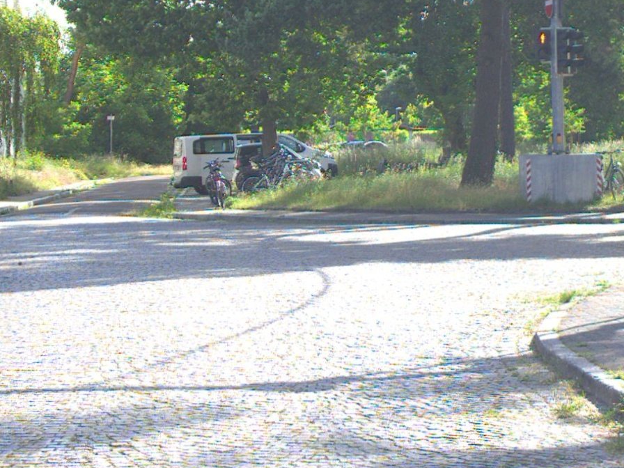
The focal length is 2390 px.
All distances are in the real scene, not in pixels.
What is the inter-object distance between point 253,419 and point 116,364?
3.36m

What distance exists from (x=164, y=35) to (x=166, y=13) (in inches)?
32.3

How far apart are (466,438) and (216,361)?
14.5 ft

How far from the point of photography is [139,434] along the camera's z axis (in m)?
12.5

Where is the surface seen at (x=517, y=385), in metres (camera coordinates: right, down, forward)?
(1.31, 0.96, 15.25)

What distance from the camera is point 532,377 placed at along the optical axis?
15774 millimetres

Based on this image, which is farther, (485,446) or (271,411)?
(271,411)

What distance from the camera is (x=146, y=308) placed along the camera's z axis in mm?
21651

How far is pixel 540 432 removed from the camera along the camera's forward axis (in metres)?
12.7

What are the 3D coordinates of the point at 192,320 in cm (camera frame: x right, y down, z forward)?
(-102, 73, 2031)

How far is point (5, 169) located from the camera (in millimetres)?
75863

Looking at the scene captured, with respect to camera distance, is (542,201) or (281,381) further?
(542,201)

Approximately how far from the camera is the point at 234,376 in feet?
51.1

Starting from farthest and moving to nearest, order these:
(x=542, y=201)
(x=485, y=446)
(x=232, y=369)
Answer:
(x=542, y=201), (x=232, y=369), (x=485, y=446)

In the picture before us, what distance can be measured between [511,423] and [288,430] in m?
1.27

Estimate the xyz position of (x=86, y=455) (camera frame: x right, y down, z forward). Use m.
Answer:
(-1.11, 1.08, 11.71)

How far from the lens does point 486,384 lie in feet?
49.8

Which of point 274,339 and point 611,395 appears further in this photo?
point 274,339

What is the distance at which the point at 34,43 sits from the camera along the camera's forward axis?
75.2 m

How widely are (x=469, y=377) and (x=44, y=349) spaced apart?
3720 mm

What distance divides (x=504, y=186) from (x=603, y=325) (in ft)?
114

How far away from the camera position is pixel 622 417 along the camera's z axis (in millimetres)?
13387

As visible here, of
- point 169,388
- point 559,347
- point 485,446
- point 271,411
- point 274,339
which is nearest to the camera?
point 485,446
